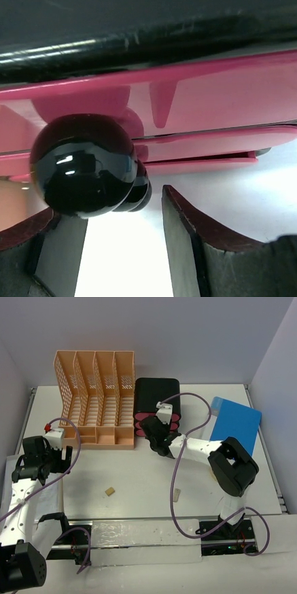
Operator: Tell me which way, left or right, the TCP should go for the pink drawer at (217, 85).
Robot: right
Operator: Quick one: fingertip distance to the glossy black knob at (83, 165), in mm? A rough figure will do.
Robot: 81
